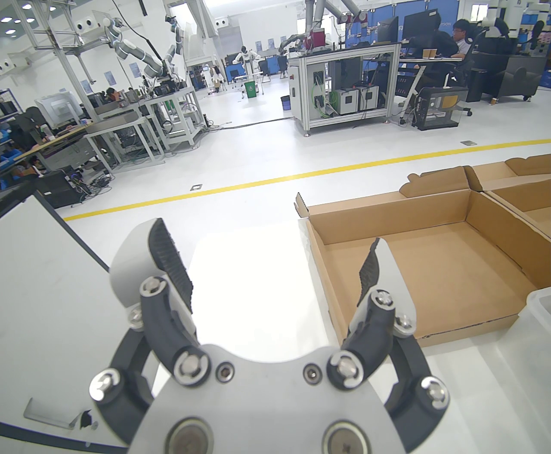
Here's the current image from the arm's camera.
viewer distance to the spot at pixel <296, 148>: 2.58 meters
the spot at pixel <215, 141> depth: 3.41 meters
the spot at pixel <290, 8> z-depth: 4.23 meters
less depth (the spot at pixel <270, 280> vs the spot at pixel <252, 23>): the spot at pixel <270, 280>
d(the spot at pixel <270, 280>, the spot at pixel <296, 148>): 2.51 meters
